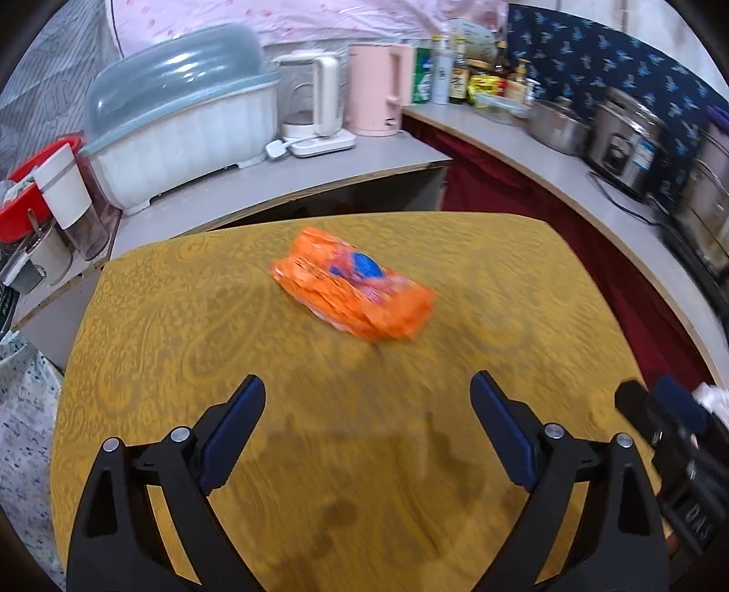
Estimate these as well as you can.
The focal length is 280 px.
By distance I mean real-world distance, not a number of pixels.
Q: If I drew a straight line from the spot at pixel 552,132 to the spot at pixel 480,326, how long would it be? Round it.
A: Approximately 0.66 m.
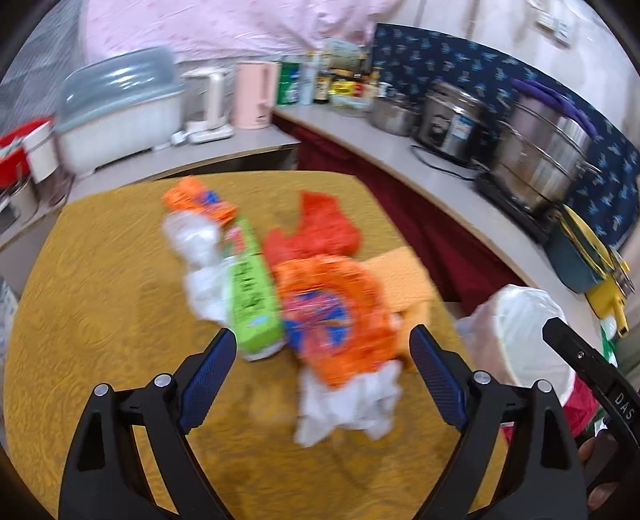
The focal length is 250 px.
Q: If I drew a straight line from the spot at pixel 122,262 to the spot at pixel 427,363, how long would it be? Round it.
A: Approximately 0.36 m.
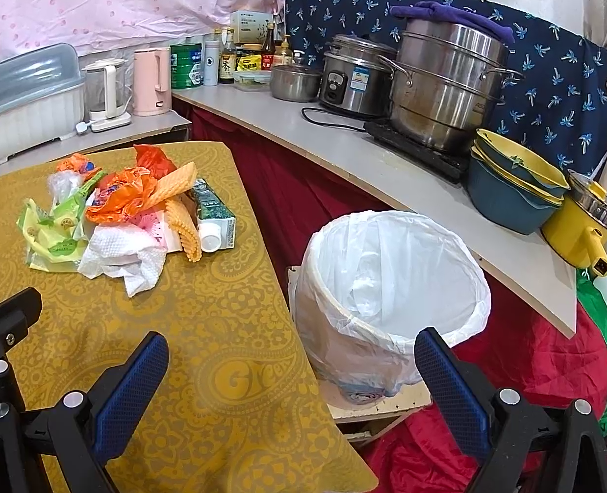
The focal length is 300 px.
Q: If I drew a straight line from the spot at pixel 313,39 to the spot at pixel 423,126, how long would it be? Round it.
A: Approximately 0.87 m.
